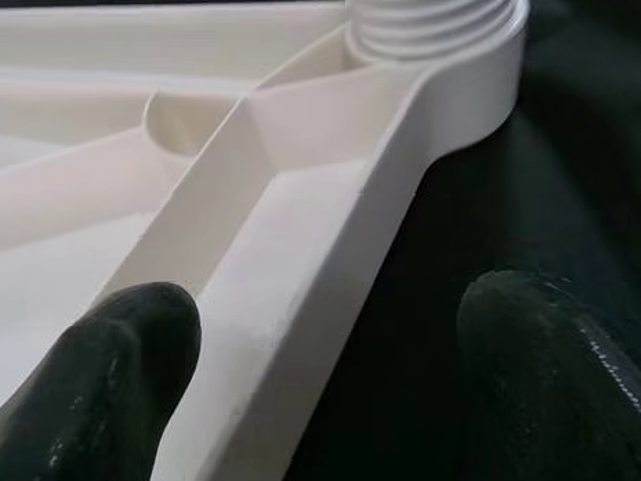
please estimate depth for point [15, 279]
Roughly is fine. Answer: Point [15, 279] sits about 19 centimeters away.
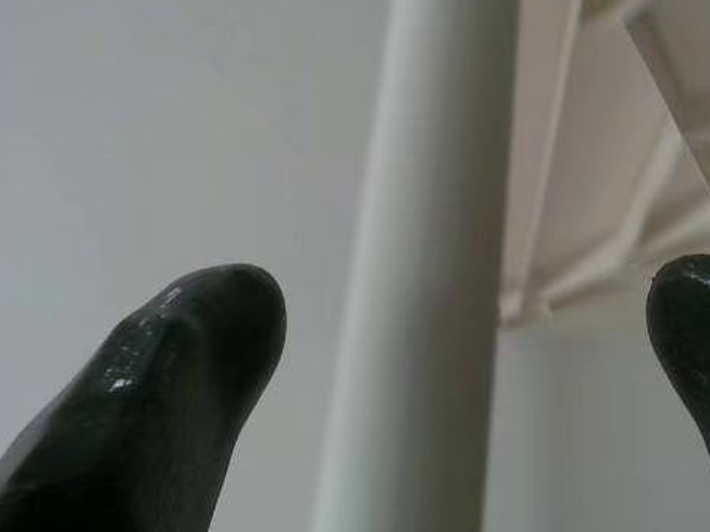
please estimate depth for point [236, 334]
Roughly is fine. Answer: Point [236, 334] sits about 9 centimeters away.
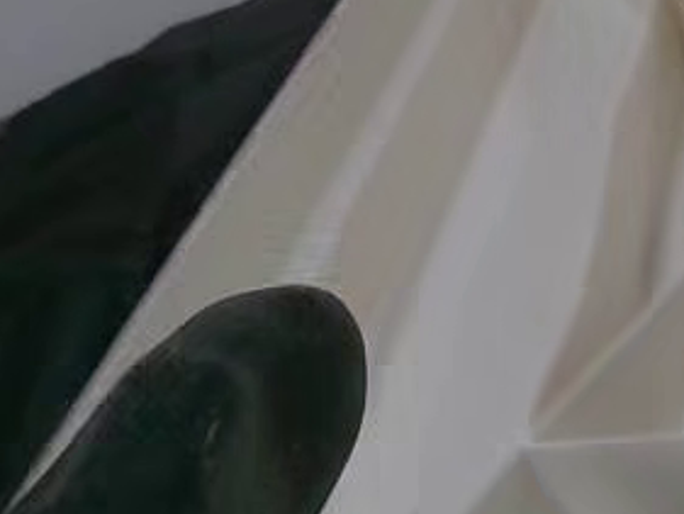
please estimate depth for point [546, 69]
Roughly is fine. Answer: Point [546, 69] sits about 29 centimeters away.
